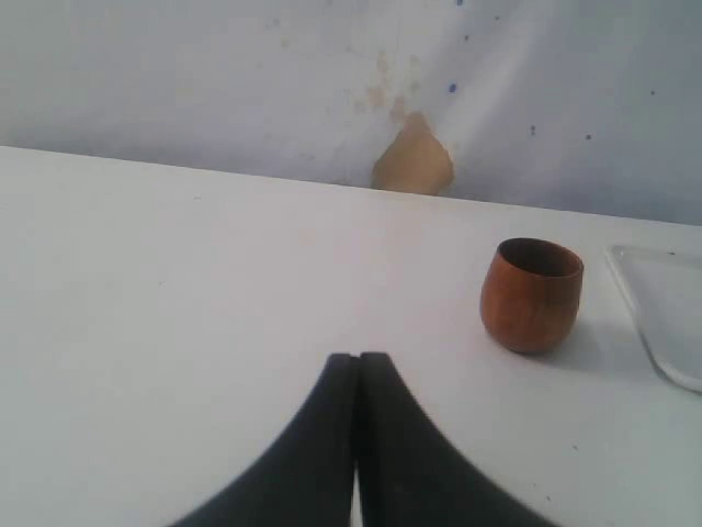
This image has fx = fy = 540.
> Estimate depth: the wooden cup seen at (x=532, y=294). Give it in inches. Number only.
13.2
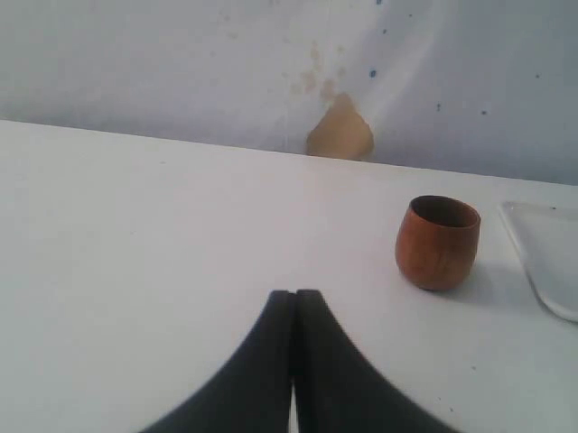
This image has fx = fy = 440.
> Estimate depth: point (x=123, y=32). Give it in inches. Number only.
23.1
